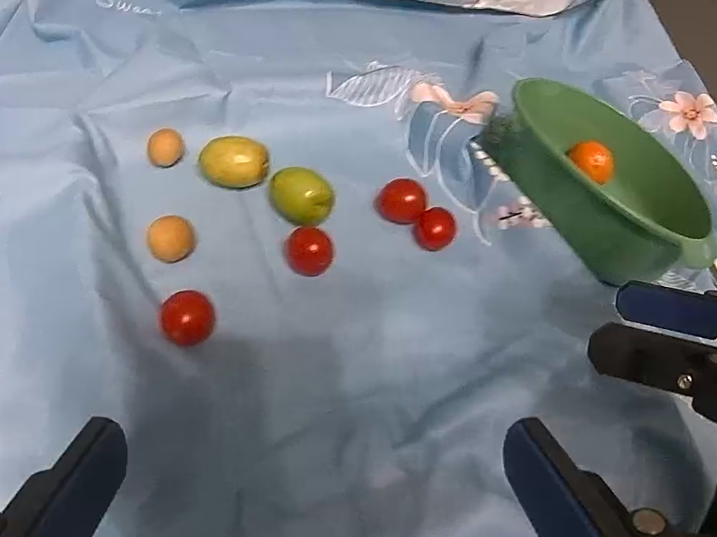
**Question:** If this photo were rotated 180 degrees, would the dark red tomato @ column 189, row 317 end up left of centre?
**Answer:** No

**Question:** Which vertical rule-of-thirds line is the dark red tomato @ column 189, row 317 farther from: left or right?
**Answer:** Right

